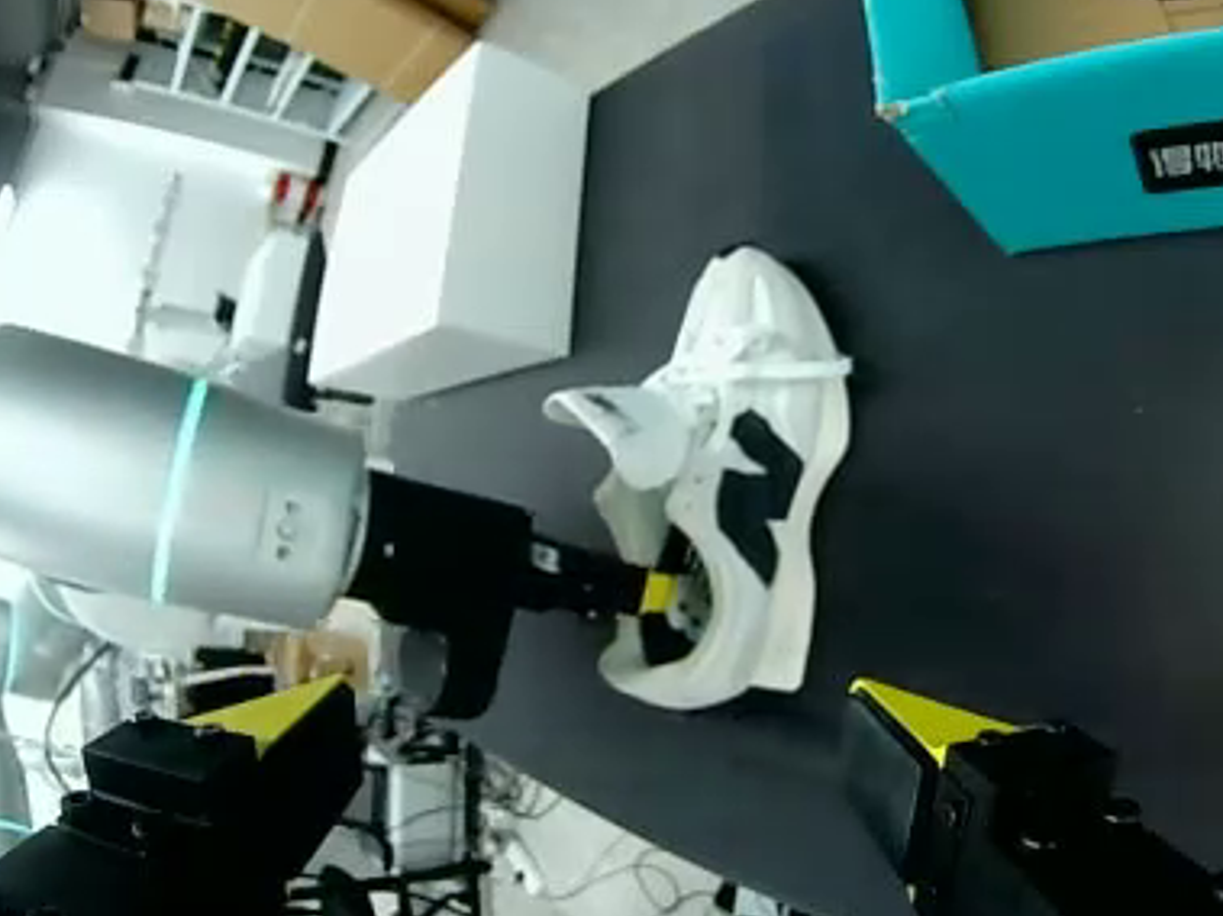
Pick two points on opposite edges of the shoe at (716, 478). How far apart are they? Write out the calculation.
True size ≈ 23.5 cm
Edges: (683, 323), (760, 686)
Size in pixels = √((760 − 683)² + (686 − 323)²) = 371 px
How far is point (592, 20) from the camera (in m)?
2.150
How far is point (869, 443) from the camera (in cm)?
38.8
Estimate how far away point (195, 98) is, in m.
3.800
